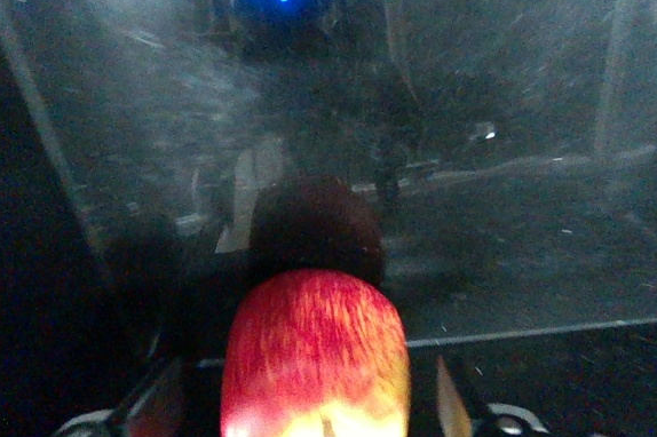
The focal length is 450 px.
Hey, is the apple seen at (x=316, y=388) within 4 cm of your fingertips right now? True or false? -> true
